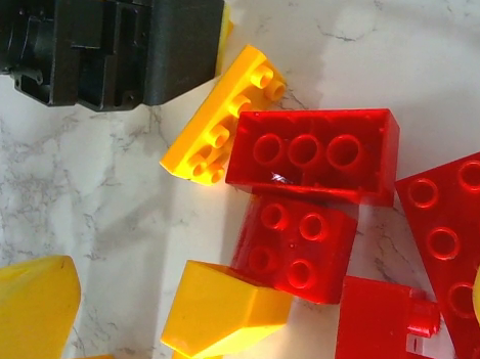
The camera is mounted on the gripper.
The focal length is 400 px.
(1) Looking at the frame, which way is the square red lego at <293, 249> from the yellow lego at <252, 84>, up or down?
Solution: Down
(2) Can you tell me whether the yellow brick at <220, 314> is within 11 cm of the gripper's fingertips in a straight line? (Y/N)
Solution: Y
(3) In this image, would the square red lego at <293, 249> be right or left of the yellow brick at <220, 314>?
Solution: Right
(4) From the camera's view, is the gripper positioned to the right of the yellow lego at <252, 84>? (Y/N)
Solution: Y
